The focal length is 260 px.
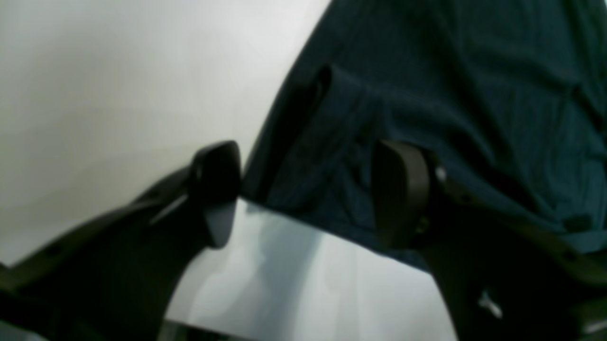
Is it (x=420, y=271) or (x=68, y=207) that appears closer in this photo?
(x=68, y=207)

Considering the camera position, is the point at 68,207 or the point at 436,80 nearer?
the point at 68,207

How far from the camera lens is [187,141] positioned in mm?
108

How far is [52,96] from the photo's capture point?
0.293ft

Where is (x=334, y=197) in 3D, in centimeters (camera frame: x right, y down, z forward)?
(1.4, 1.3, 13.9)

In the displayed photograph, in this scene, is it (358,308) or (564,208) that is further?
(564,208)

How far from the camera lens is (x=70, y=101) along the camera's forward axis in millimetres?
92

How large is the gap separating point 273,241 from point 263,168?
3.6 centimetres

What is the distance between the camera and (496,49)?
0.612ft

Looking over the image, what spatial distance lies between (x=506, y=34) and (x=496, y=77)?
1.38 inches

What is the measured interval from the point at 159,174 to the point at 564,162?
0.331 metres

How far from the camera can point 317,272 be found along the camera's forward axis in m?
0.139

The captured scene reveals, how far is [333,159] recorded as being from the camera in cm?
12.9

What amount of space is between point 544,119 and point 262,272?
0.267 m

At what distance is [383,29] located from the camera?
14.7 centimetres

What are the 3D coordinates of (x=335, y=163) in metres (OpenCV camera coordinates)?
(0.014, -0.005, 0.130)

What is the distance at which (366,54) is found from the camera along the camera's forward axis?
0.143 meters

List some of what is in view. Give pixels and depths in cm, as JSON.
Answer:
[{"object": "bare table", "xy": [118, 94], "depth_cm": 9.7}, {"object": "t-shirt", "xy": [450, 94], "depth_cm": 17.2}]
